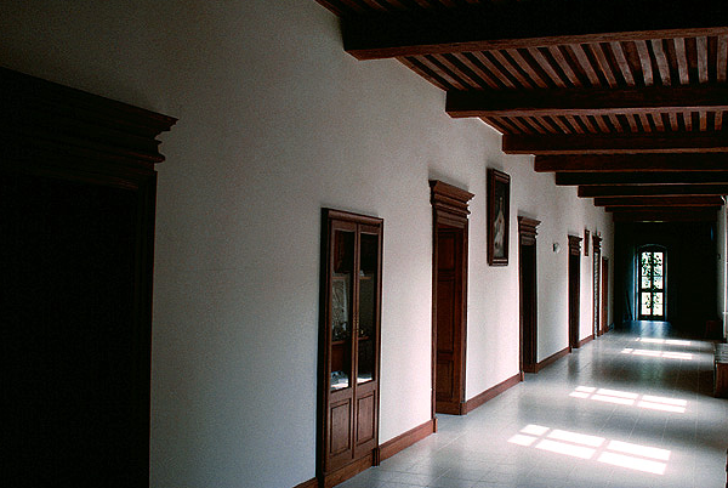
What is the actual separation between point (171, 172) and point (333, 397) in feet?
8.02

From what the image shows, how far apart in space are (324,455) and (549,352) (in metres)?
9.04

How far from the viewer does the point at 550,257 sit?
45.9 ft

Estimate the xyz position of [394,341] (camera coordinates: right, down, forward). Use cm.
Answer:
(29, 92, 700)

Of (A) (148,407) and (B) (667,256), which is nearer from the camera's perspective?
(A) (148,407)

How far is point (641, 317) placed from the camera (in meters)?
28.0

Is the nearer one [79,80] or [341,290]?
[79,80]

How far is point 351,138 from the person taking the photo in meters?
6.10

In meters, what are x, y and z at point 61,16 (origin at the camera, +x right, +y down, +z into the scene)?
(-1.37, -1.03, 3.41)

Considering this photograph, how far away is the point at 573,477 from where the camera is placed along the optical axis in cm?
616

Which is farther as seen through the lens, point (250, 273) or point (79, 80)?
point (250, 273)

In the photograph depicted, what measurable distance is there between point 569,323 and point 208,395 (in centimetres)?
1310

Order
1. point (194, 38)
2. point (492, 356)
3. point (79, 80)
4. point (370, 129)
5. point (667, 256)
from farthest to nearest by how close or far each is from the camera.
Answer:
point (667, 256), point (492, 356), point (370, 129), point (194, 38), point (79, 80)

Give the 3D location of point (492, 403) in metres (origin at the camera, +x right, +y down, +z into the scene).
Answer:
(1.67, 2.08, 9.72)

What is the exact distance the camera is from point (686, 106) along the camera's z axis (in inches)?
301

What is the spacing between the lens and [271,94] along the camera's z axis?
5017mm

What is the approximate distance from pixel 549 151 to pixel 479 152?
4.83 ft

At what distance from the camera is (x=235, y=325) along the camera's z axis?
4637mm

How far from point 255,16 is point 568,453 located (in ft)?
15.9

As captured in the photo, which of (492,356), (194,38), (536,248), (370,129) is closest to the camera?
(194,38)

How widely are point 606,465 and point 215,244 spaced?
4187 mm

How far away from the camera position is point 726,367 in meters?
10.5

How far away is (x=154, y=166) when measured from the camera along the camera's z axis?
396 cm
